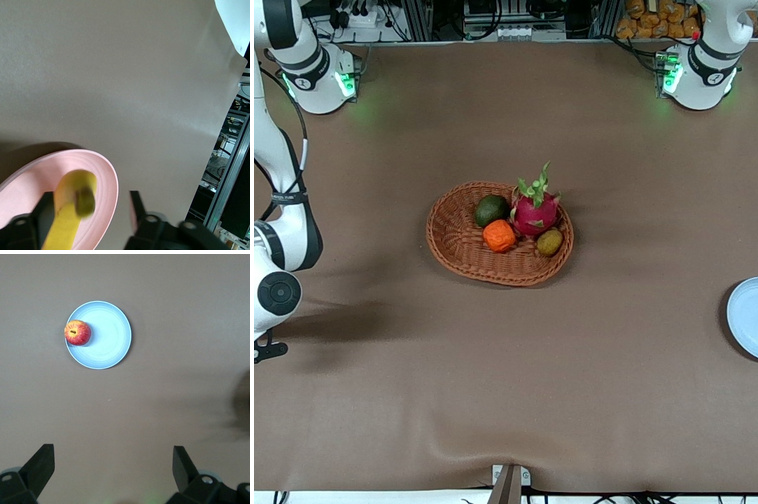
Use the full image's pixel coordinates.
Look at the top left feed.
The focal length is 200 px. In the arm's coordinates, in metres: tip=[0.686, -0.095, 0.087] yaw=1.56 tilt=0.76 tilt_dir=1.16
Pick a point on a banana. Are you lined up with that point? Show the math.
Banana: at (67, 210)
Where the gripper would land, going straight down: (76, 187)
Gap right in the picture ≈ -0.013 m
Gap up in the picture ≈ -0.016 m
Picture right, in the arm's axes = (cos(yaw), sin(yaw)) = (cos(1.56), sin(1.56)) = (0.011, 1.000)
Picture up, in the arm's axes = (-sin(yaw), cos(yaw)) = (-1.000, 0.011)
Move = gap right × picture right + gap up × picture up = -0.013 × (0.011, 1.000) + (-0.016) × (-1.000, 0.011) = (0.016, -0.013) m
Target = tip + move = (0.686, -0.095) + (0.016, -0.013) = (0.702, -0.108) m
Length of the move = √(0.016² + (-0.013)²) = 0.021 m
Lined up (within 0.02 m)? 0.021 ≥ 0.02, so no
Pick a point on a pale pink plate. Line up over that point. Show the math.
Pale pink plate: at (19, 183)
Where the gripper would land, going straight down: (76, 187)
Gap right in the picture ≈ -0.032 m
Gap up in the picture ≈ -0.009 m
Picture right, in the arm's axes = (cos(yaw), sin(yaw)) = (cos(1.56), sin(1.56)) = (0.011, 1.000)
Picture up, in the arm's axes = (-sin(yaw), cos(yaw)) = (-1.000, 0.011)
Move = gap right × picture right + gap up × picture up = -0.032 × (0.011, 1.000) + (-0.009) × (-1.000, 0.011) = (0.009, -0.032) m
Target = tip + move = (0.686, -0.095) + (0.009, -0.032) = (0.695, -0.127) m
Length of the move = √(0.009² + (-0.032)²) = 0.033 m
Lined up before moving (within 0.02 m)? 0.033 ≥ 0.02, so no
